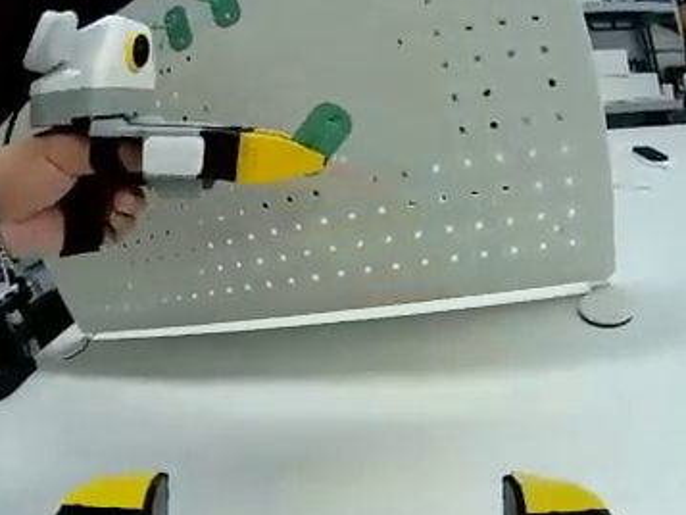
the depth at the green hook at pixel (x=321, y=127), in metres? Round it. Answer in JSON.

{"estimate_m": 0.22}

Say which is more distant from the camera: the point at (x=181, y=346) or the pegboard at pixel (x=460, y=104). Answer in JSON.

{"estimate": "point at (x=181, y=346)"}

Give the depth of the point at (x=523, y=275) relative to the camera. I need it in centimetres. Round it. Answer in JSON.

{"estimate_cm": 33}

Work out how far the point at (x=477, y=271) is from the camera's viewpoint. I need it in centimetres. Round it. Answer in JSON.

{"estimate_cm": 34}

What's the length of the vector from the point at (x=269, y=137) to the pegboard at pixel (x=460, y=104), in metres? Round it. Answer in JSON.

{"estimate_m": 0.16}

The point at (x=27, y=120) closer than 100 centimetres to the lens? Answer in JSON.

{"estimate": true}

